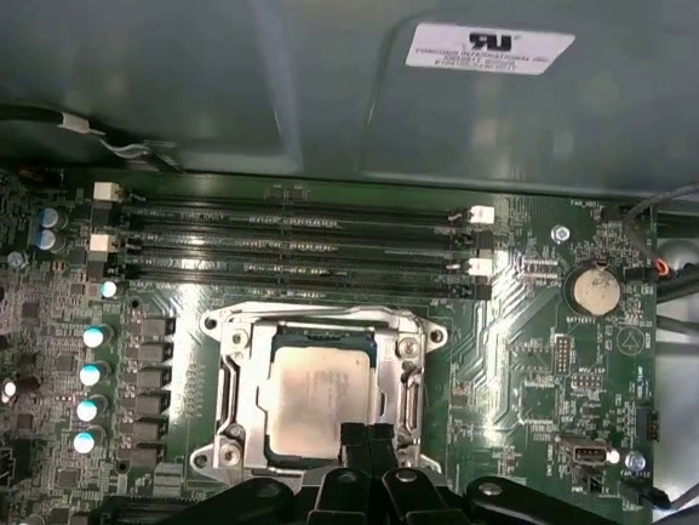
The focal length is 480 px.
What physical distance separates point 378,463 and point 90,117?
5.56 inches

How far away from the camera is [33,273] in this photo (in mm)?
194

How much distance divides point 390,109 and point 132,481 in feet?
0.57

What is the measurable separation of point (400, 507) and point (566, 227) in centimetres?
15.1

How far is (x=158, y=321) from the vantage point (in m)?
0.19

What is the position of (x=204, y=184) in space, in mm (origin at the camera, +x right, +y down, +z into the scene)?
(-61, -33, 200)

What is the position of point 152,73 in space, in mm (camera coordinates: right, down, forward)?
(-50, -48, 120)

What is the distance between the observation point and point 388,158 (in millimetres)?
176

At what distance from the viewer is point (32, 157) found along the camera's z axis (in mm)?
189

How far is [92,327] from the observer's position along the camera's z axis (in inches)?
7.34

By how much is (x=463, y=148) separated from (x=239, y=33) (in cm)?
8.8

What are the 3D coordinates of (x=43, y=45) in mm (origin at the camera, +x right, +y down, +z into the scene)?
(-71, -50, 108)

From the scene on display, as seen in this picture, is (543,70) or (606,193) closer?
(543,70)

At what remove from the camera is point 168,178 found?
199 millimetres

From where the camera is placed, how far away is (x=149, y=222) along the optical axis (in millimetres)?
195

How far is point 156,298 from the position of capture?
0.20m

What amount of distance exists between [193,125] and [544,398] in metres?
0.18

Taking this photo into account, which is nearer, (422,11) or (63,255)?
(422,11)

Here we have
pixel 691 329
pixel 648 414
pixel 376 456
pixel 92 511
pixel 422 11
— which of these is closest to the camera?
pixel 422 11

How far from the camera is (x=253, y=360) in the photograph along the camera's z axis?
0.19 metres

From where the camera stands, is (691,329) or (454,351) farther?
(691,329)

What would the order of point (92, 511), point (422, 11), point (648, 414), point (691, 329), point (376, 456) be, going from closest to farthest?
1. point (422, 11)
2. point (376, 456)
3. point (92, 511)
4. point (648, 414)
5. point (691, 329)

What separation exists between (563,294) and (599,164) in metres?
0.06
